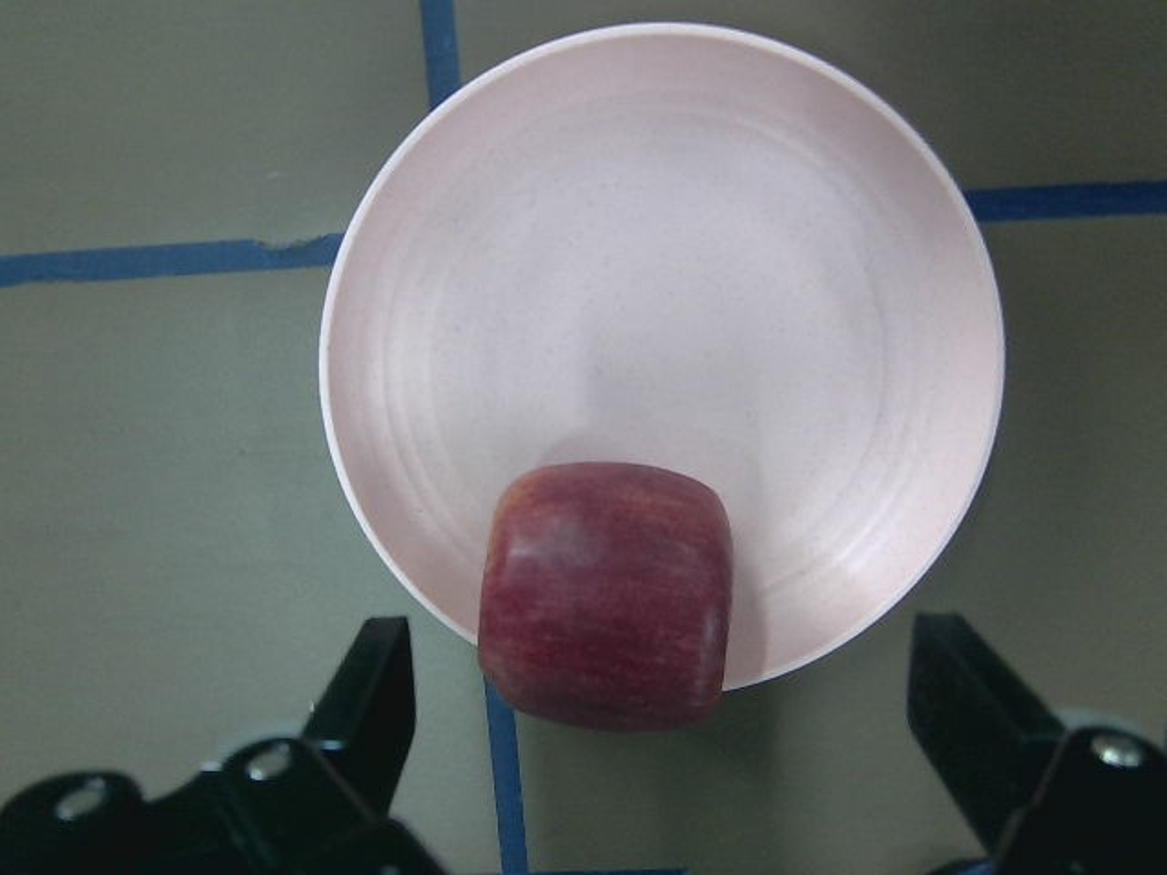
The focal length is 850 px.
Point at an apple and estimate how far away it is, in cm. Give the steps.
Pixel: (609, 555)
Endpoints: (595, 728), (617, 463)
Span in the image = sqrt((617 - 595)**2 + (728 - 463)**2) = 266 px
Physical span ~ 6.9 cm
Distance = focal length * physical span / span in the image = 850 * 6.9 / 266 = 22.0 cm
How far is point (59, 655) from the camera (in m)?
0.29
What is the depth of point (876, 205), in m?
0.24
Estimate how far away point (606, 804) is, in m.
0.30
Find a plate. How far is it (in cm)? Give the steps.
Pixel: (666, 247)
Endpoints: (328, 285), (997, 408)
Span in the image = sqrt((997 - 328)**2 + (408 - 285)**2) = 680 px
Physical span ~ 18.9 cm
Distance = focal length * physical span / span in the image = 850 * 18.9 / 680 = 23.6 cm
